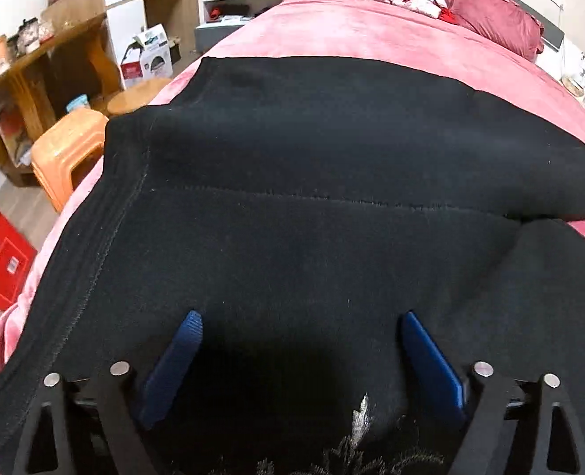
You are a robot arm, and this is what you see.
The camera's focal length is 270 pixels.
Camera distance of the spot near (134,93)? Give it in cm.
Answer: 73.0 cm.
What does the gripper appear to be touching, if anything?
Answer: Black fabric
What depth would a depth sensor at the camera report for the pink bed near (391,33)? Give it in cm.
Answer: 38.9 cm.
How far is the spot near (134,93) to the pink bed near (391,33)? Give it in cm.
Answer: 81.5 cm.
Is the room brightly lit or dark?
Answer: Brightly lit
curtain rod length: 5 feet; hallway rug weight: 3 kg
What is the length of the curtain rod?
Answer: The curtain rod is 5 feet long.
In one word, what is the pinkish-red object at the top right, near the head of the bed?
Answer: Pillow
